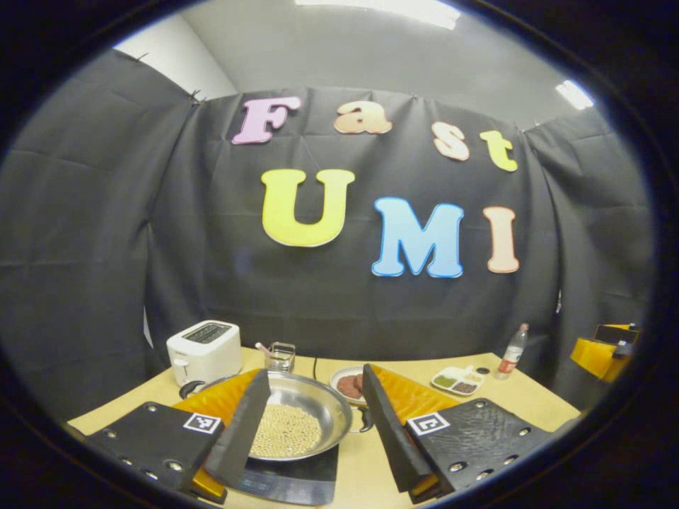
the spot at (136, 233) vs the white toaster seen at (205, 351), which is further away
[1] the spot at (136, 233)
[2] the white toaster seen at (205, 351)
[1]
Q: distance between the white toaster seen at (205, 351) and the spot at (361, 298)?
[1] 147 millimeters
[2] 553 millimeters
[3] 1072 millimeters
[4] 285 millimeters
[2]
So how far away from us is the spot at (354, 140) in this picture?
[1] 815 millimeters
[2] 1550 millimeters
[1]
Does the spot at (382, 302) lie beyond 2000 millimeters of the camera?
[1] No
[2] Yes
[1]
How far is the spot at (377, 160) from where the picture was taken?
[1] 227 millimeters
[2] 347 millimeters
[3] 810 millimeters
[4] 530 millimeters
[3]
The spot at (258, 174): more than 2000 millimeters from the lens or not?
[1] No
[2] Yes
[1]
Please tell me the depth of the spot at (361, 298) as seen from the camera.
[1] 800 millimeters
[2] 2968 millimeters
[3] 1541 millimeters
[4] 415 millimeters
[1]
